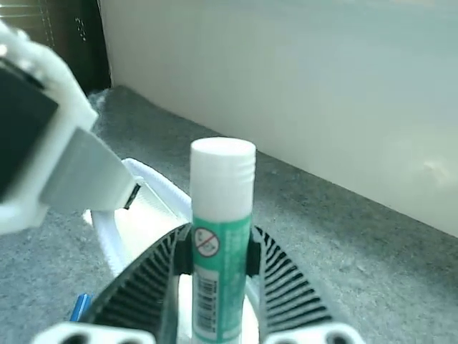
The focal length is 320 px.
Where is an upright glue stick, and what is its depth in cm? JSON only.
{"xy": [222, 185], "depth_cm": 10.5}
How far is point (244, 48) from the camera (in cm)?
46.5
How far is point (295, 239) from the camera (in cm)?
37.9
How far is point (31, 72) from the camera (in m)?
0.084
